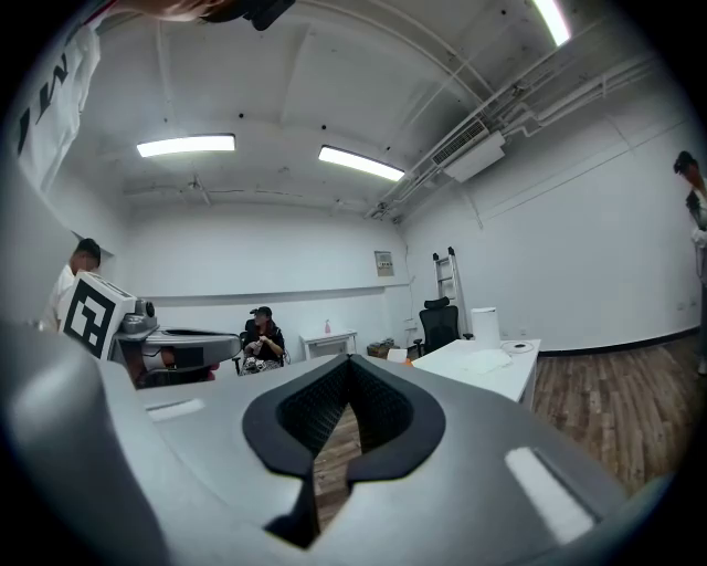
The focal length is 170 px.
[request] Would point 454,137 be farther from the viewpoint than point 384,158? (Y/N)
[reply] N
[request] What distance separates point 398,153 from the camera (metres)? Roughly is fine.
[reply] 2.1
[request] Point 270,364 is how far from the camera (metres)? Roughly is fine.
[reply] 1.5
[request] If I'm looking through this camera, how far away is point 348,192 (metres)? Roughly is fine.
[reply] 2.7
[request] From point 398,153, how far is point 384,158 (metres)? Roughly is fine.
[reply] 0.2
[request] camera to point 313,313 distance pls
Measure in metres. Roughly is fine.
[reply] 2.5
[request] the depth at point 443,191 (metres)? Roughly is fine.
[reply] 2.5
